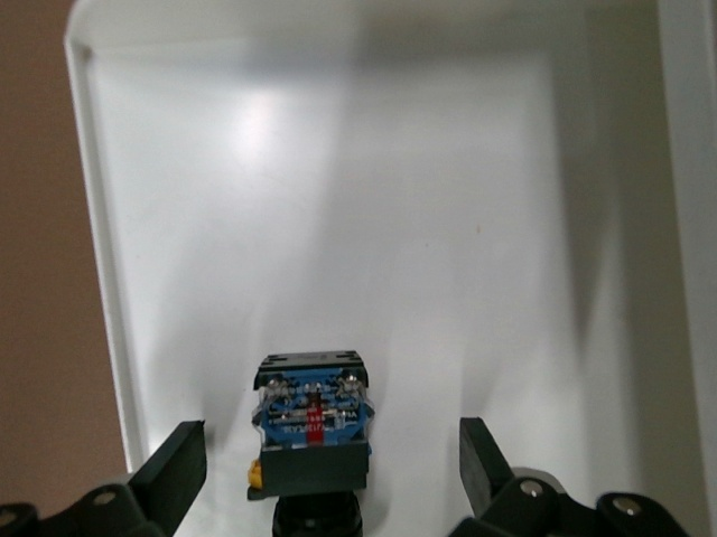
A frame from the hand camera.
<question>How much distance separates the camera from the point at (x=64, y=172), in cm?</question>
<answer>around 15.3 centimeters</answer>
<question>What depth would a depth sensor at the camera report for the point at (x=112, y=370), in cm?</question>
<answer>around 15.7 centimeters</answer>
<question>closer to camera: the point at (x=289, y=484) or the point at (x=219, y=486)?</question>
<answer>the point at (x=289, y=484)</answer>
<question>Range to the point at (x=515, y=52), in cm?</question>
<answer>around 16.4 centimeters</answer>
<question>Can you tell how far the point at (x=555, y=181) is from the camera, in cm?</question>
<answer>around 16.7 centimeters</answer>
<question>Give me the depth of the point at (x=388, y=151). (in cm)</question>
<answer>around 16.0 centimeters</answer>
